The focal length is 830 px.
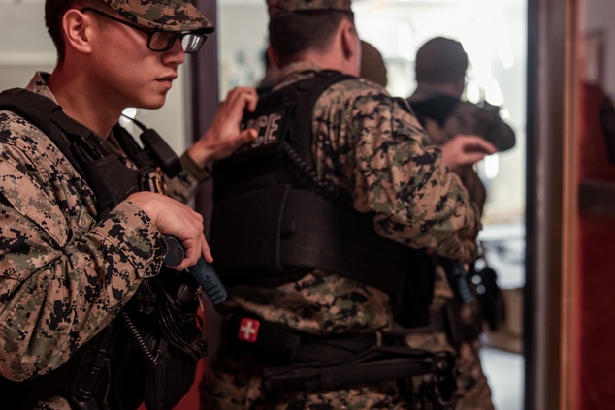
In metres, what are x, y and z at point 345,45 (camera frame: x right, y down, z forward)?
(0.09, -0.37, 1.92)

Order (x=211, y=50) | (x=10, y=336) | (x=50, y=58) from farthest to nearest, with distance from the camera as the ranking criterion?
(x=211, y=50), (x=50, y=58), (x=10, y=336)

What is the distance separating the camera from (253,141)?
70.4 inches

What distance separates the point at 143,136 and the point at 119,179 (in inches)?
10.9

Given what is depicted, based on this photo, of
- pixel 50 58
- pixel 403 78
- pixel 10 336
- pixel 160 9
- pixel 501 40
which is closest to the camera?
pixel 10 336

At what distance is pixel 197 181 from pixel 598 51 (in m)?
1.25

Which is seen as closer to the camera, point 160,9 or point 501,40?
point 160,9

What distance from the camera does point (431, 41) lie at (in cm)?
251

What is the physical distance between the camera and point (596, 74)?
235 centimetres

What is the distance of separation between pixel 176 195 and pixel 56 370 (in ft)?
2.08

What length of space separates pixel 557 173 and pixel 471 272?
0.40 m

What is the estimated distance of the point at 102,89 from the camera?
4.26 feet

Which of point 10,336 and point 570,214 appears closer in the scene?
point 10,336

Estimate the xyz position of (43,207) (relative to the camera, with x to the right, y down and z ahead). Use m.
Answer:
(-0.36, 0.00, 1.13)

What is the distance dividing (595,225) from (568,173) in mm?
169

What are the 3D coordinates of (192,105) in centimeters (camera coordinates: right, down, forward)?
(-32, -28, 231)

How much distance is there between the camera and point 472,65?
2576 millimetres

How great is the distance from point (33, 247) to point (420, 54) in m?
1.64

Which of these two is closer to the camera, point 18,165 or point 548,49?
point 18,165

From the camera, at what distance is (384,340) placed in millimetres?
1911

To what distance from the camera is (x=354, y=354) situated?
1.77 m

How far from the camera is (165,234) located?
3.95 ft

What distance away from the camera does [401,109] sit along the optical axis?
5.76 ft
